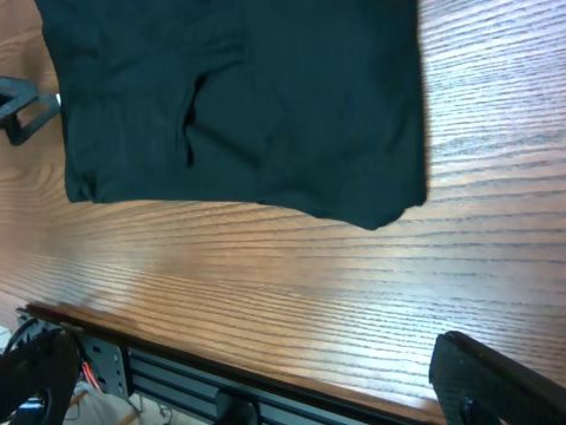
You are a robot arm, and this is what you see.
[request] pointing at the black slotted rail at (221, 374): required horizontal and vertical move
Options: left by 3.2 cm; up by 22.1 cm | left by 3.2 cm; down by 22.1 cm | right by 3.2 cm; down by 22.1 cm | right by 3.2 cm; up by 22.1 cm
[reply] left by 3.2 cm; down by 22.1 cm
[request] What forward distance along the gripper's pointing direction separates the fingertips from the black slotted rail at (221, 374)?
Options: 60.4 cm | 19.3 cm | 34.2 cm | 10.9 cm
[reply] 19.3 cm
